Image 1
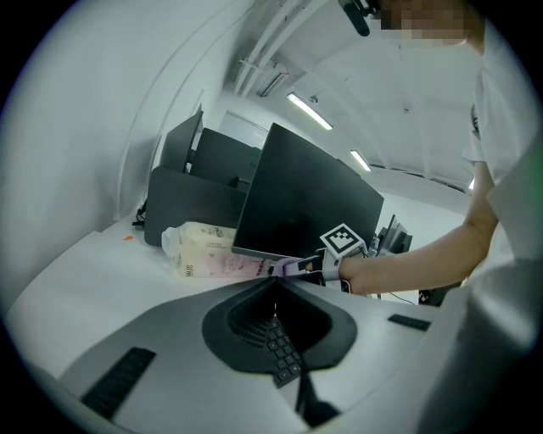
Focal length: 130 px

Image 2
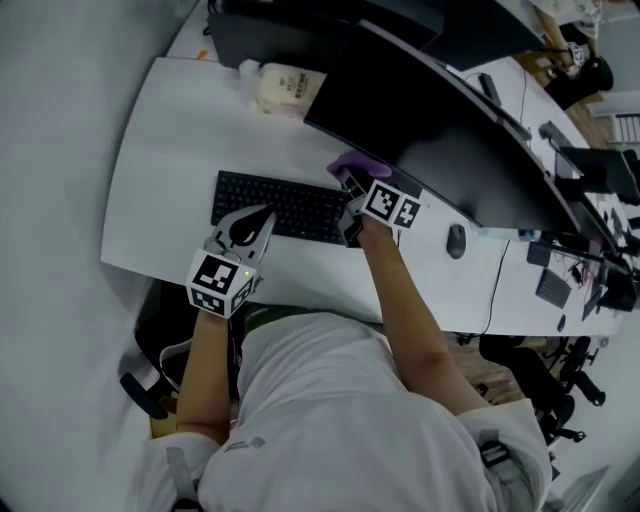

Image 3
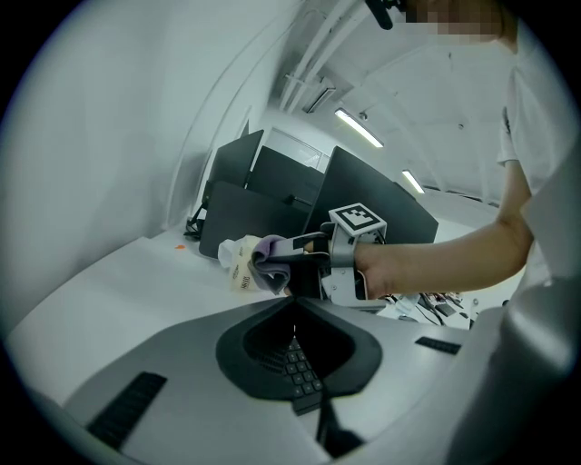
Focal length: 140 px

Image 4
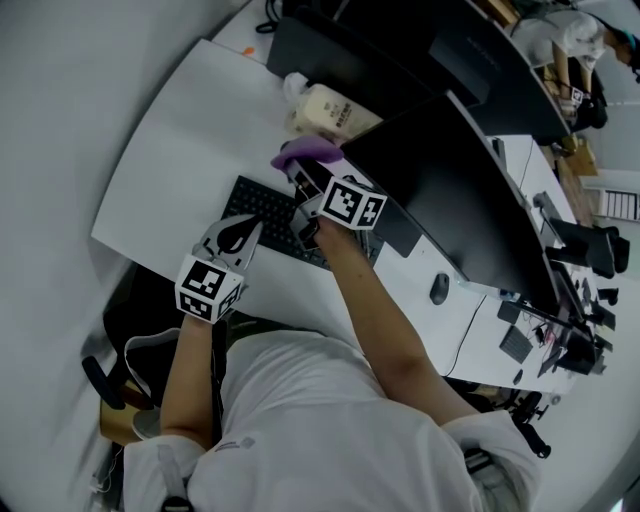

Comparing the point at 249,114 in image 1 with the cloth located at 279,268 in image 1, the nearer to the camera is the cloth located at 279,268 in image 1.
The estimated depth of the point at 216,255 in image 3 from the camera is 39.5cm.
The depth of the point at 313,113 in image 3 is 239.3cm.
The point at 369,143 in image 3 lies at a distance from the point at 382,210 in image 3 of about 383.7cm.
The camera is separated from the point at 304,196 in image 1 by 32.2cm.
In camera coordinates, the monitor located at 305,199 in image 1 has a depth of 32.5cm.
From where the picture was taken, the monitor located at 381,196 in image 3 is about 34.1cm away.
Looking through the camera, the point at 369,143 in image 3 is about 292.1cm away.
